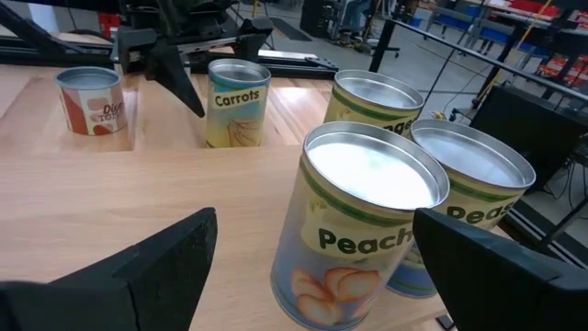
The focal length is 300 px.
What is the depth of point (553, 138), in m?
1.730
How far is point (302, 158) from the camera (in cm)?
12.5
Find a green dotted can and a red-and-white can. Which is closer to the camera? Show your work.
Green dotted can: pixel (374, 100), depth ≈ 21.6 cm
Red-and-white can: pixel (90, 87), depth ≈ 31.3 cm
Depths: 21.6 < 31.3
Closer: green dotted can
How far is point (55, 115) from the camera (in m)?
0.361
